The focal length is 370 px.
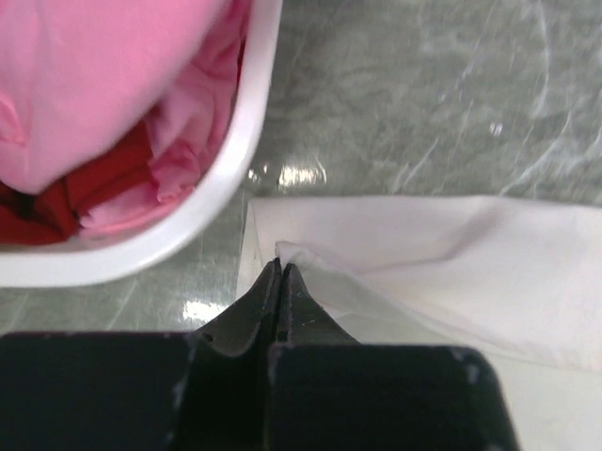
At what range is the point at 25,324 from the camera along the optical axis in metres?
0.216

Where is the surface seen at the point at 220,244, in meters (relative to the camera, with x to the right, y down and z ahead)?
(-0.046, 0.010, 0.212)

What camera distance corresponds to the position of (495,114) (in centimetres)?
20.7

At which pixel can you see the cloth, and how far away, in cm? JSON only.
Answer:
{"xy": [451, 254], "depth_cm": 20.8}

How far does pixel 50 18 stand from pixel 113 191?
0.051m

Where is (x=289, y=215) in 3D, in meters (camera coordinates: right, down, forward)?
(-0.006, -0.007, 0.209)

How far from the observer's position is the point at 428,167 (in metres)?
0.209

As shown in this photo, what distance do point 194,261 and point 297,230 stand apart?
63 millimetres

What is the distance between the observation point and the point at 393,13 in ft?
0.667

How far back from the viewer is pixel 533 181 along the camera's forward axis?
21.0 cm

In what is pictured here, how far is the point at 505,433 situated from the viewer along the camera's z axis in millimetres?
29

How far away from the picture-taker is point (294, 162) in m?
0.209

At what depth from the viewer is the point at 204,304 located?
21.5cm

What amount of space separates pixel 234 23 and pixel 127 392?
0.143 meters

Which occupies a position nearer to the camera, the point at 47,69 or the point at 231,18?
the point at 47,69

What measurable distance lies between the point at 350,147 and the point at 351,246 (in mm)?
56

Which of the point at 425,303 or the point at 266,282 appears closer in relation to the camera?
the point at 266,282

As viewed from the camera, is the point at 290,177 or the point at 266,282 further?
the point at 290,177
